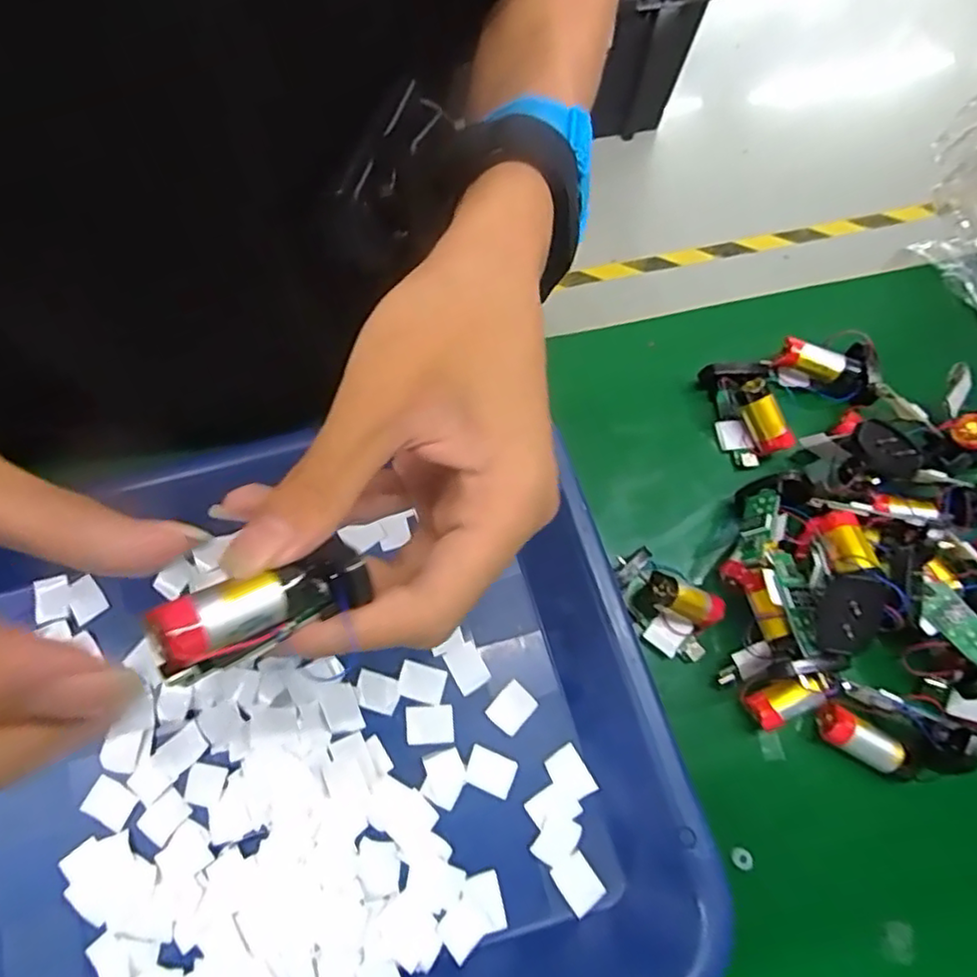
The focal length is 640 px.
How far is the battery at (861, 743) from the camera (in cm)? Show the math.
Edges: (817, 713), (903, 767)
Real span ≈ 4.3 cm
Apparent span = √((903 - 817)² + (767 - 713)²) = 102 px
Distance = focal length × real span / apparent span = 640 × 4.3 / 102 = 27.0 cm
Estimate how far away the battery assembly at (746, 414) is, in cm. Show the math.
Edges: (720, 362), (756, 466)
Real span ≈ 5.4 cm
Apparent span = √((756 - 720)² + (466 - 362)²) = 110 px
Distance = focal length × real span / apparent span = 640 × 5.4 / 110 = 31.4 cm
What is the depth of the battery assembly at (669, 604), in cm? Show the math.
Edges: (616, 559), (715, 624)
Real span ≈ 5.3 cm
Apparent span = √((715 - 616)² + (624 - 559)²) = 118 px
Distance = focal length × real span / apparent span = 640 × 5.3 / 118 = 28.7 cm
